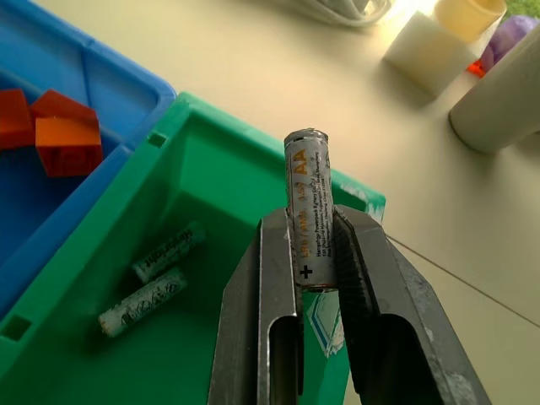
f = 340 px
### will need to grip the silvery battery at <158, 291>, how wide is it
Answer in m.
About 0.013 m across.

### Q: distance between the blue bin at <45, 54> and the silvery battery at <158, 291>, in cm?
About 15.1 cm apart.

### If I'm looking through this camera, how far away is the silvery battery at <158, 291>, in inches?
7.1 in or so.

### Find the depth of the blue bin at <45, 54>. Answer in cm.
Somewhere near 19.1 cm.

